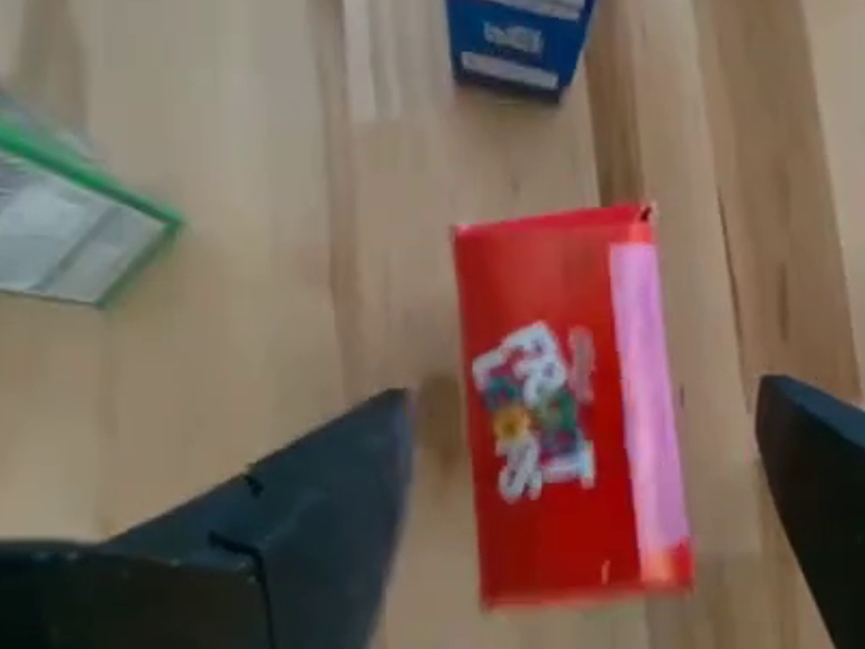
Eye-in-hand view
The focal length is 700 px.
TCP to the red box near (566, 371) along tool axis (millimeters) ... 14
